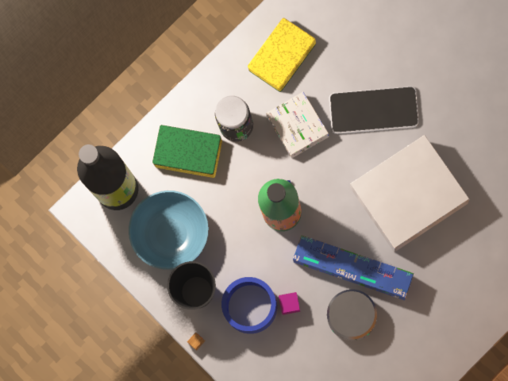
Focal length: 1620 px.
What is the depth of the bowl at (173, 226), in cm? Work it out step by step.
True size ≈ 13.6 cm
Endpoints: (131, 244), (204, 214)
Size in pixels = √((204 − 131)² + (244 − 214)²) = 79 px
Depth = focal length × true size ÷ size in pixels = 1620 × 13.6 ÷ 79 = 278.9 cm
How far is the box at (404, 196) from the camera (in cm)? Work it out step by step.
True size ≈ 15.5 cm
Endpoints: (371, 218), (447, 168)
Size in pixels = √((447 − 371)² + (218 − 168)²) = 91 px
Depth = focal length × true size ÷ size in pixels = 1620 × 15.5 ÷ 91 = 275.9 cm
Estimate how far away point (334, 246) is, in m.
2.760
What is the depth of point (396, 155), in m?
2.771
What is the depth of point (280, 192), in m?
2.625
